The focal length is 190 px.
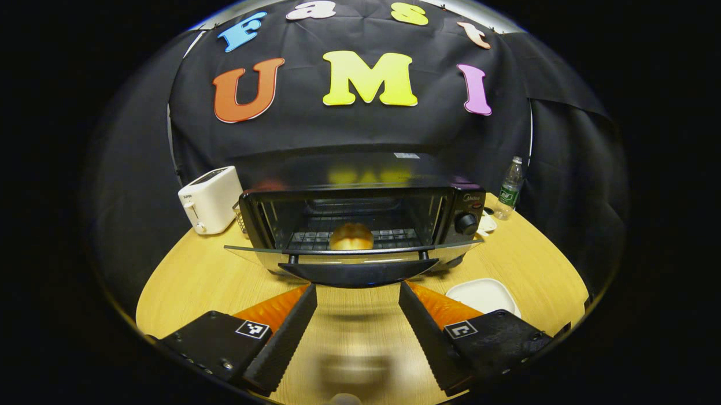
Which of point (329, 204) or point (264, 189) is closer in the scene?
point (264, 189)

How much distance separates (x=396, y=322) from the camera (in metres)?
0.219

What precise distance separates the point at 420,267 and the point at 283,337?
0.110 meters

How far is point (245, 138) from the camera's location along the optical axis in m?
0.528

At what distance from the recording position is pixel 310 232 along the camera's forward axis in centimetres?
35.2

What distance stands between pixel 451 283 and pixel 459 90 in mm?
731

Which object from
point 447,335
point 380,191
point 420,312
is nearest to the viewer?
point 447,335

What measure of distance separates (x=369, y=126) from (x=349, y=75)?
237mm

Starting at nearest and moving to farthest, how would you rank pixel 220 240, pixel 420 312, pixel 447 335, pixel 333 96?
pixel 447 335 → pixel 420 312 → pixel 220 240 → pixel 333 96

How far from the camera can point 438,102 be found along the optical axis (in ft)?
1.800

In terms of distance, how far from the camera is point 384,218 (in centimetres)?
40.5

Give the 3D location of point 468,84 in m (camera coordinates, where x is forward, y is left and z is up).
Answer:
(0.499, -0.437, 0.554)

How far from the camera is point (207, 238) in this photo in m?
0.376

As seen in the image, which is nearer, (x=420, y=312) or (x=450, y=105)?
(x=420, y=312)

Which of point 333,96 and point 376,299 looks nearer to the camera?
point 376,299

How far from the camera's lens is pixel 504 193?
42.3 cm

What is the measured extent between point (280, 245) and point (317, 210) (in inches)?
6.81

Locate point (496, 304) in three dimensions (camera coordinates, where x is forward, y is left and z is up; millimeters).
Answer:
(211, -243, -204)

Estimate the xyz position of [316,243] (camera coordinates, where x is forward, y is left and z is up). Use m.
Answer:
(0.336, 0.084, -0.088)

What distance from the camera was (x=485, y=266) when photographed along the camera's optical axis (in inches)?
11.88

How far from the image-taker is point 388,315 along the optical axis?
0.232 meters

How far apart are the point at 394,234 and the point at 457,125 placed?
22.43 inches

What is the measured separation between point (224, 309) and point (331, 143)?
60.2cm
